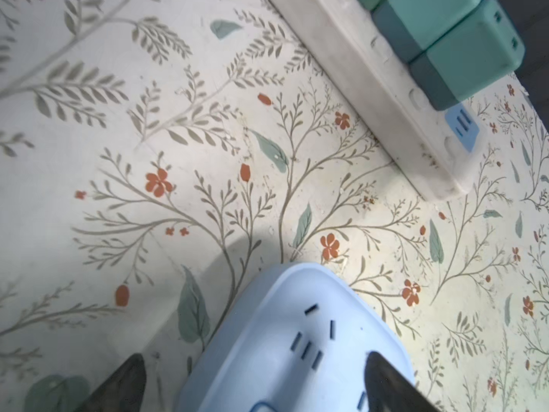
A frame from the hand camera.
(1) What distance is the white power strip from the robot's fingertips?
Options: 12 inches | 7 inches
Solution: 7 inches
